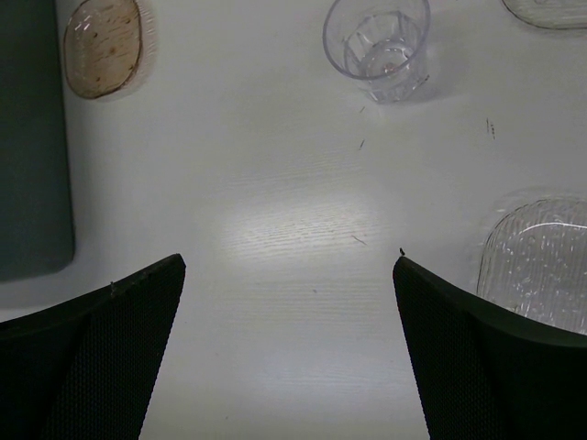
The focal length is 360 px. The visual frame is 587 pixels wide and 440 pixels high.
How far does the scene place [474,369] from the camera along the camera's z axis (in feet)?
0.260

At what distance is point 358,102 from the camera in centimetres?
37.1

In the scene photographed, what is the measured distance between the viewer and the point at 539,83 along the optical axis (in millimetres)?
311

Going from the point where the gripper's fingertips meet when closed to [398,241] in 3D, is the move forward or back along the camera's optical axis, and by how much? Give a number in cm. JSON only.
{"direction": "forward", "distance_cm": 20.3}

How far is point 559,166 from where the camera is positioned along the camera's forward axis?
0.305 meters

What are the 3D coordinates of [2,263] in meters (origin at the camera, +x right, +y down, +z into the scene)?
(-0.347, 0.053, 0.412)

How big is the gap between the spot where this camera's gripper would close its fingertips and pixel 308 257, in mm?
238

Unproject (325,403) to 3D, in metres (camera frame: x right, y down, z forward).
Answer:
(0.025, 0.195, 0.375)

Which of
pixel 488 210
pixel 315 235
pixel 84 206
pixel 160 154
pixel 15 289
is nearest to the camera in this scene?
pixel 488 210

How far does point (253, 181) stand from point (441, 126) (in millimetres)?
206

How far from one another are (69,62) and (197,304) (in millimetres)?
407

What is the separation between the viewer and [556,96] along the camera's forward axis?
0.307 metres

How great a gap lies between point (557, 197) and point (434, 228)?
103 millimetres

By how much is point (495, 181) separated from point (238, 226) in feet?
0.887

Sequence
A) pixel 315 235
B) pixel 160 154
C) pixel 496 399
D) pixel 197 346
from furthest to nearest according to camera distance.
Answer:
pixel 160 154, pixel 197 346, pixel 315 235, pixel 496 399

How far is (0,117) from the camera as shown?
0.431 m

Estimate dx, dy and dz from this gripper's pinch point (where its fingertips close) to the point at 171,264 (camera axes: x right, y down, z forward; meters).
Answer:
(-0.043, -0.001, -0.013)

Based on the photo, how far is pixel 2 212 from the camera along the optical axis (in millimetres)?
416

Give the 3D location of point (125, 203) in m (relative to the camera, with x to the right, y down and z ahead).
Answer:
(-0.238, -0.019, 0.482)

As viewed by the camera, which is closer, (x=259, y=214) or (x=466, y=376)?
(x=466, y=376)

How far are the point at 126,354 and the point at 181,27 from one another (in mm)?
465

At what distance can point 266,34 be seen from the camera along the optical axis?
1.348 feet

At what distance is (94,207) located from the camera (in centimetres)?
50.3

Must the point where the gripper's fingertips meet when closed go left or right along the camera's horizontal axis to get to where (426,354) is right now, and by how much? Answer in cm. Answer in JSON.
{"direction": "right", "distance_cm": 4.4}

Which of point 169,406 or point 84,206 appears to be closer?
point 169,406

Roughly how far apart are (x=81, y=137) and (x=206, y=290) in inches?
11.82

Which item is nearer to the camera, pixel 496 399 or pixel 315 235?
pixel 496 399
